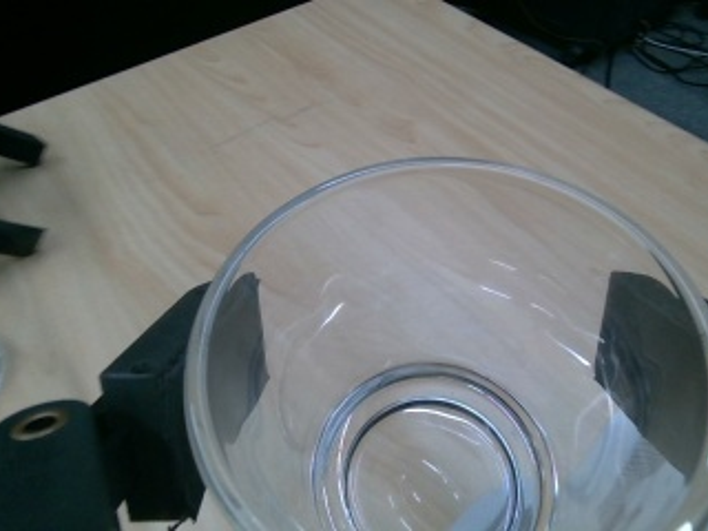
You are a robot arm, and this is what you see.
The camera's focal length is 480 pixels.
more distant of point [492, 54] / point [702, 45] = point [702, 45]
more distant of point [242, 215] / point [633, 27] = point [633, 27]
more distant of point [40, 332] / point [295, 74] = point [295, 74]
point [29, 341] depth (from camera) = 301 mm
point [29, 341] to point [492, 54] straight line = 443 mm
